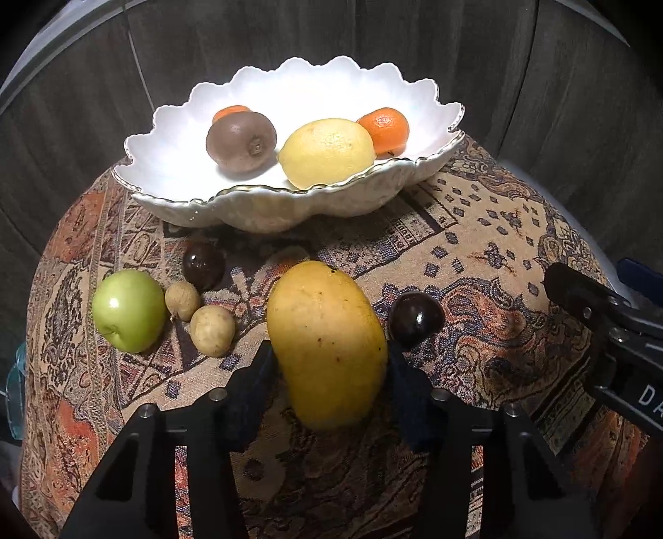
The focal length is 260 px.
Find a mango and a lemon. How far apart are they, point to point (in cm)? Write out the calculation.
Mango: pixel (327, 344), depth ≈ 9.5 cm
Lemon: pixel (326, 151), depth ≈ 13.3 cm
Offset in the image plane ≈ 9.8 cm
Depth offset = 13.3 - 9.5 = 3.8 cm
Total distance = sqrt(offset in the image plane^2 + depth offset^2) = sqrt(9.8^2 + 3.8^2) = 10.5 cm
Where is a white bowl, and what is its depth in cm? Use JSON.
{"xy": [166, 166], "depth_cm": 17.6}
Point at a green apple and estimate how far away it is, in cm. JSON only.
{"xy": [129, 310], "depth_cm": 10.2}
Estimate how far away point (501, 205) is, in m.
0.18
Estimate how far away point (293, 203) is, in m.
0.10
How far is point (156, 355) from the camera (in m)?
0.12
